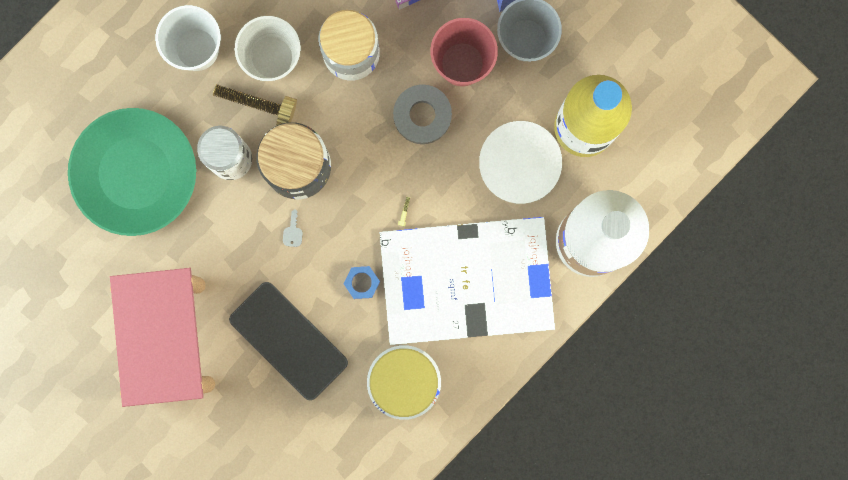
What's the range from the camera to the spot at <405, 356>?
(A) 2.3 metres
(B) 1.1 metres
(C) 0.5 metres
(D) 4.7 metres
(A)
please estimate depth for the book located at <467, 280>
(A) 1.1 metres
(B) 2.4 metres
(B)
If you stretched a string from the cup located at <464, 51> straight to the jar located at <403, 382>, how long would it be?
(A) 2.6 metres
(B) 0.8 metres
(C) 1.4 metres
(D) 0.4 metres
(D)
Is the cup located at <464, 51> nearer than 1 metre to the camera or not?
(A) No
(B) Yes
(A)
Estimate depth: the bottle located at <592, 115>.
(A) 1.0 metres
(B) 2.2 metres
(B)
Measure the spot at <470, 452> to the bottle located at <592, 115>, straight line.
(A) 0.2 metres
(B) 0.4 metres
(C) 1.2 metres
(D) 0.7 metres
(C)
